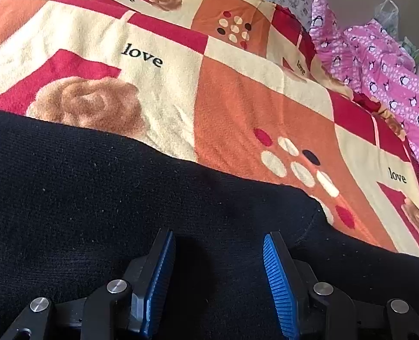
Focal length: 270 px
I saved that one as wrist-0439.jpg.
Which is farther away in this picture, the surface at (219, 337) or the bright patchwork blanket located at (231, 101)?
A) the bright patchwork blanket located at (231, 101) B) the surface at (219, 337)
A
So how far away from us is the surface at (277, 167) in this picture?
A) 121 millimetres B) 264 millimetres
B
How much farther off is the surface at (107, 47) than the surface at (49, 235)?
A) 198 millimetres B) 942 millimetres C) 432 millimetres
A
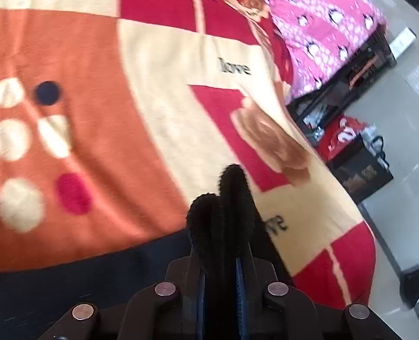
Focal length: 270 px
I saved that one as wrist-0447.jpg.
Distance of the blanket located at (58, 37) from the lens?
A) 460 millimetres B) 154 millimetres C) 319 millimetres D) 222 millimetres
D
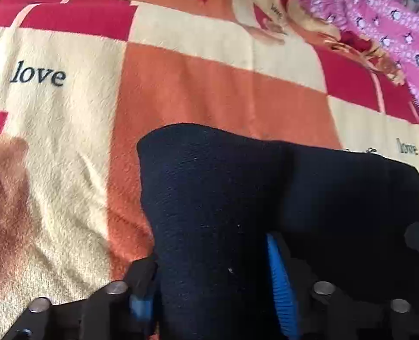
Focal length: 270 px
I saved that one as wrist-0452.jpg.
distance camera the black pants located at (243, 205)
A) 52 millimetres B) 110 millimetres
B
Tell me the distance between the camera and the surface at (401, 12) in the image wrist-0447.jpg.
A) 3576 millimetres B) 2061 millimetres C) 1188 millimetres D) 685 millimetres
C
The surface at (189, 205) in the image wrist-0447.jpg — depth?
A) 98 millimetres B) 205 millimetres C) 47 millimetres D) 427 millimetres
B
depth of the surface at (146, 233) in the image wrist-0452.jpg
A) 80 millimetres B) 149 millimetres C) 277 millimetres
B
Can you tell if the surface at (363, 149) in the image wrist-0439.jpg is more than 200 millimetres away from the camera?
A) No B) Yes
B
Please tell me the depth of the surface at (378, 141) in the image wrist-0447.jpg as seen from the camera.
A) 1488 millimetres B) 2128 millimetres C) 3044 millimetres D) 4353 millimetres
A
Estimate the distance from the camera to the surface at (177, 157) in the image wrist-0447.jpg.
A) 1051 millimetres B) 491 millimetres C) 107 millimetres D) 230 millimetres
D
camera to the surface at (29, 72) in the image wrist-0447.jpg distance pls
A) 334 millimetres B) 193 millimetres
B
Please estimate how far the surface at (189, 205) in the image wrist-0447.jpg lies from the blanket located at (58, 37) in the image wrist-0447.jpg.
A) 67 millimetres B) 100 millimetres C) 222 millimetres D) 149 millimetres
C
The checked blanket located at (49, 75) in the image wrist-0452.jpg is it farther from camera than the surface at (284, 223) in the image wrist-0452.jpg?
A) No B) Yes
B
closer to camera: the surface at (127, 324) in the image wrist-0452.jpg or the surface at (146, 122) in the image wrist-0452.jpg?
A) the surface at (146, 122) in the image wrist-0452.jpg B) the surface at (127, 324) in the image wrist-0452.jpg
B
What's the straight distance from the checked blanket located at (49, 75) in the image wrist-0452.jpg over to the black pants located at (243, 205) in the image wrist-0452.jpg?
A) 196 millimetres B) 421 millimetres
A
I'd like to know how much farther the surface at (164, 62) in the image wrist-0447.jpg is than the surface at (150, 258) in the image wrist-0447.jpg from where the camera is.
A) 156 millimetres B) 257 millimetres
A
